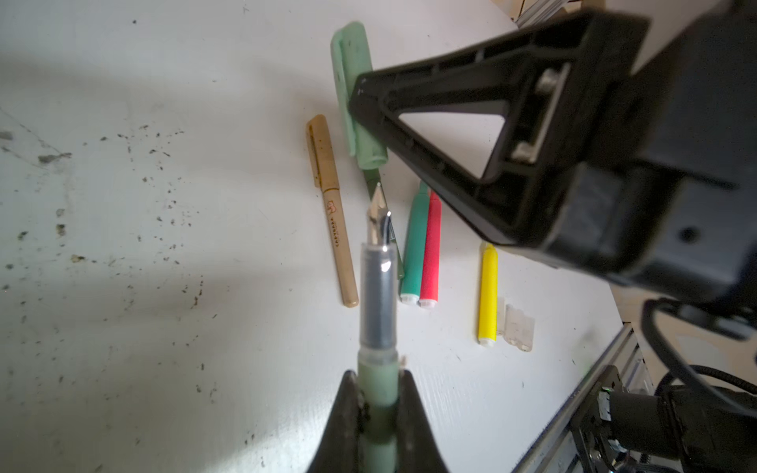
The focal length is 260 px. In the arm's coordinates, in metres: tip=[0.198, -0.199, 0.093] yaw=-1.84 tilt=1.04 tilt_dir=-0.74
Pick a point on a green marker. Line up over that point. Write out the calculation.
Green marker: at (419, 211)
Going straight down, the gripper lands at: (294, 374)
Offset right in the picture ≈ 0.096 m
Offset up in the picture ≈ 0.124 m
Picture right, in the arm's axes = (cos(yaw), sin(yaw)) = (cos(-1.84), sin(-1.84)) = (-0.266, -0.964)
Picture up, in the arm's axes = (-sin(yaw), cos(yaw)) = (0.964, -0.266)
Move = offset right × picture right + offset up × picture up = 0.096 × (-0.266, -0.964) + 0.124 × (0.964, -0.266) = (0.094, -0.126) m
Target = tip + move = (0.198, -0.199) + (0.094, -0.126) = (0.292, -0.325) m
Length of the move = √(0.094² + (-0.126)²) = 0.157 m
Lined up before the move (within 0.02 m)? 0.157 ≥ 0.02, so no
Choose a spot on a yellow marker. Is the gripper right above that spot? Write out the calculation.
Yellow marker: at (487, 309)
Going straight down, the gripper lands at: (294, 374)
Offset right in the picture ≈ 0.185 m
Offset up in the picture ≈ 0.049 m
Picture right, in the arm's axes = (cos(yaw), sin(yaw)) = (cos(-1.84), sin(-1.84)) = (-0.266, -0.964)
Picture up, in the arm's axes = (-sin(yaw), cos(yaw)) = (0.964, -0.266)
Move = offset right × picture right + offset up × picture up = 0.185 × (-0.266, -0.964) + 0.049 × (0.964, -0.266) = (-0.002, -0.191) m
Target = tip + move = (0.198, -0.199) + (-0.002, -0.191) = (0.196, -0.390) m
Length of the move = √((-0.002)² + (-0.191)²) = 0.191 m
Lined up (within 0.02 m)? 0.191 ≥ 0.02, so no
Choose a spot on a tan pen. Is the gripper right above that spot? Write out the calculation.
Tan pen: at (316, 130)
Going straight down, the gripper lands at: (294, 374)
Offset right in the picture ≈ -0.009 m, ignoring height (the point only appears right of the landing spot because of the viewpoint)
Offset up in the picture ≈ 0.153 m
Picture right, in the arm's axes = (cos(yaw), sin(yaw)) = (cos(-1.84), sin(-1.84)) = (-0.266, -0.964)
Picture up, in the arm's axes = (-sin(yaw), cos(yaw)) = (0.964, -0.266)
Move = offset right × picture right + offset up × picture up = -0.009 × (-0.266, -0.964) + 0.153 × (0.964, -0.266) = (0.150, -0.032) m
Target = tip + move = (0.198, -0.199) + (0.150, -0.032) = (0.348, -0.231) m
Length of the move = √(0.150² + (-0.032)²) = 0.153 m
Lined up (within 0.02 m)? 0.153 ≥ 0.02, so no
